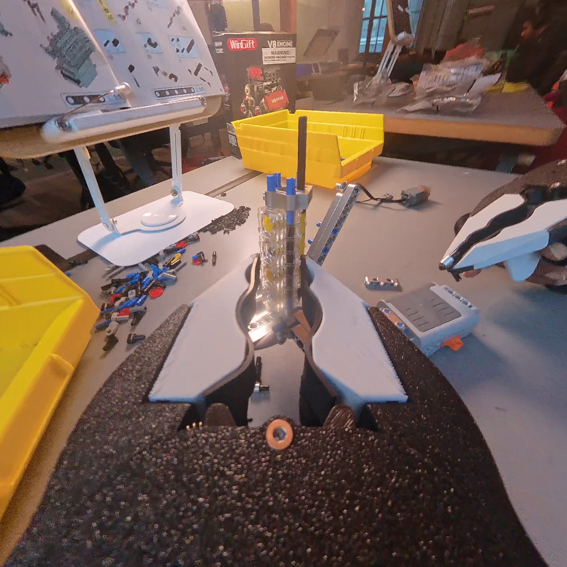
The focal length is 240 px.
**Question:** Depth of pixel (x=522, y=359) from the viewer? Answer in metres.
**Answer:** Estimated at 0.211 m.

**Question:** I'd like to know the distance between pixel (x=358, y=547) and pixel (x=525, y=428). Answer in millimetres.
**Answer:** It comes to 220 mm.

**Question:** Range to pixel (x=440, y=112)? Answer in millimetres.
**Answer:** It's roughly 628 mm from the lens.

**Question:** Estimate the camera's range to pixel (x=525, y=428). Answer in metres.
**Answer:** Its depth is about 0.172 m.

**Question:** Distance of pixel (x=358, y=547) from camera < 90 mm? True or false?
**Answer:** True

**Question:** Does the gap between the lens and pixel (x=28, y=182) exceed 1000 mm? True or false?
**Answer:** True

